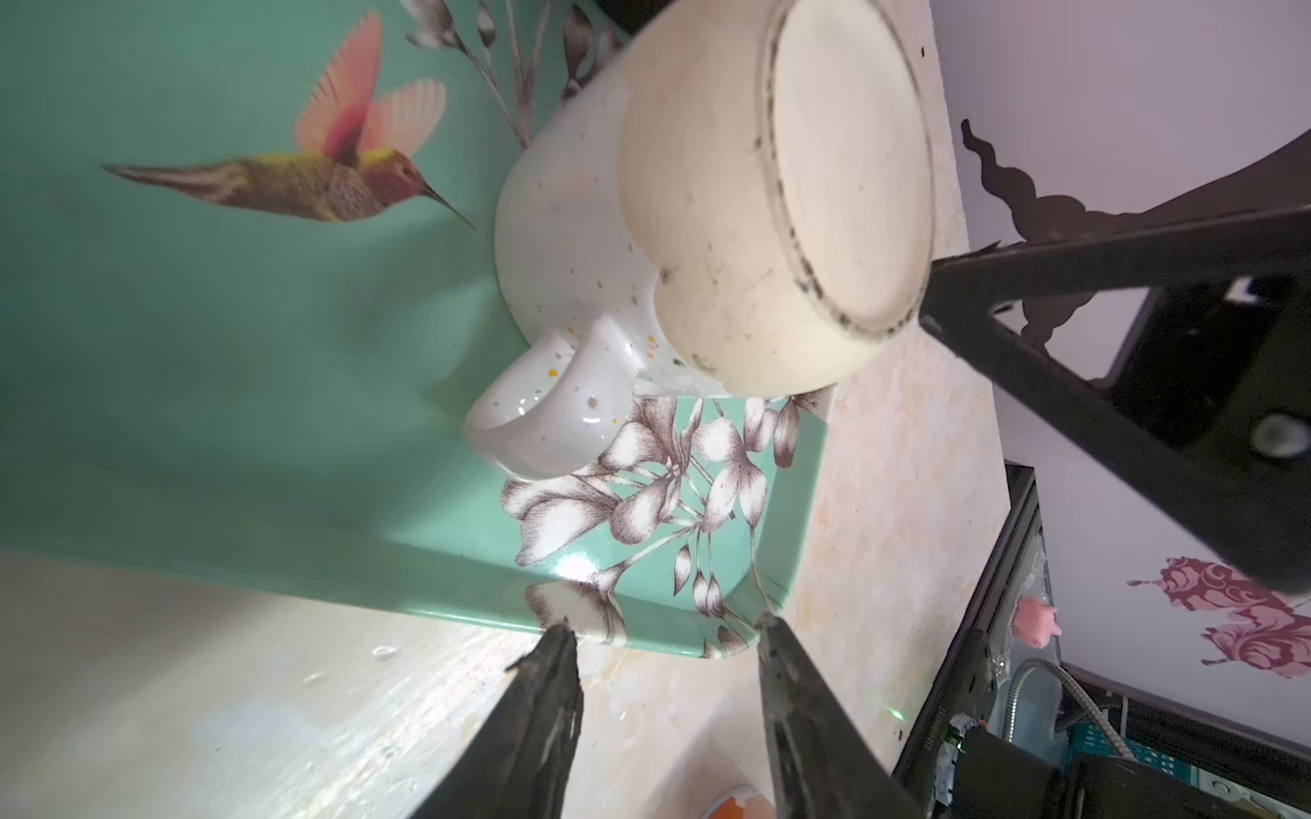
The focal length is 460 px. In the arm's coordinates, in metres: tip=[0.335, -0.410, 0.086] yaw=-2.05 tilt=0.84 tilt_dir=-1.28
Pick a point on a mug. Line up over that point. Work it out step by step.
Mug: pixel (717, 203)
Spot straight below the gripper: (532, 578)
Offset right in the image ≈ -0.006 m, after correcting for the viewing angle (in raw pixels, the point is right of the landing spot)
Offset up in the image ≈ 0.079 m
Image right, in the arm's axes = (cos(yaw), sin(yaw)) = (cos(-2.05), sin(-2.05)) = (-0.461, -0.887)
Image up, in the arm's axes = (-sin(yaw), cos(yaw)) = (0.887, -0.461)
Move = offset right · image right + offset up · image up = -0.006 · (-0.461, -0.887) + 0.079 · (0.887, -0.461) = (0.073, -0.031) m
Target = tip + move = (0.335, -0.410) + (0.073, -0.031) = (0.408, -0.441) m
Distance to move = √(0.073² + (-0.031)²) = 0.079 m
Already lined up (within 0.02 m)? 0.079 ≥ 0.02, so no
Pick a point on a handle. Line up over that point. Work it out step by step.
Handle: pixel (543, 422)
Spot straight below the gripper: (532, 578)
Offset right in the image ≈ -0.018 m, after correcting for the viewing angle (in raw pixels, the point is right of the landing spot)
Offset up in the image ≈ 0.045 m
Image right, in the arm's axes = (cos(yaw), sin(yaw)) = (cos(-2.05), sin(-2.05)) = (-0.461, -0.887)
Image up, in the arm's axes = (-sin(yaw), cos(yaw)) = (0.887, -0.461)
Move = offset right · image right + offset up · image up = -0.018 · (-0.461, -0.887) + 0.045 · (0.887, -0.461) = (0.048, -0.005) m
Target = tip + move = (0.335, -0.410) + (0.048, -0.005) = (0.383, -0.415) m
Distance to move = √(0.048² + (-0.005)²) = 0.048 m
Already lined up (within 0.02 m)? 0.048 ≥ 0.02, so no
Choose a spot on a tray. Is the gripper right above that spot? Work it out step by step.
Tray: pixel (248, 365)
Spot straight below the gripper: (532, 578)
Offset right in the image ≈ -0.069 m
Offset up in the image ≈ 0.058 m
Image right, in the arm's axes = (cos(yaw), sin(yaw)) = (cos(-2.05), sin(-2.05)) = (-0.461, -0.887)
Image up, in the arm's axes = (-sin(yaw), cos(yaw)) = (0.887, -0.461)
Move = offset right · image right + offset up · image up = -0.069 · (-0.461, -0.887) + 0.058 · (0.887, -0.461) = (0.083, 0.034) m
Target = tip + move = (0.335, -0.410) + (0.083, 0.034) = (0.418, -0.376) m
Distance to move = √(0.083² + 0.034²) = 0.090 m
Lined up (within 0.02 m)? 0.090 ≥ 0.02, so no
